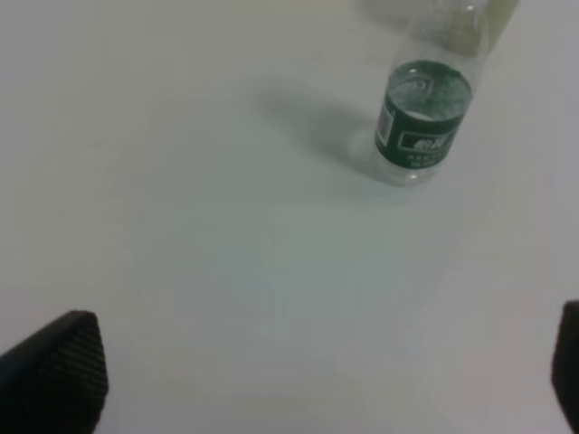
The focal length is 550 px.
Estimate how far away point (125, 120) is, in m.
0.424
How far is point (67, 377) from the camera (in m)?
0.108
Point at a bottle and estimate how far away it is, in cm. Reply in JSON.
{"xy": [439, 61], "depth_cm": 31.7}
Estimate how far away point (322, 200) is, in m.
0.390
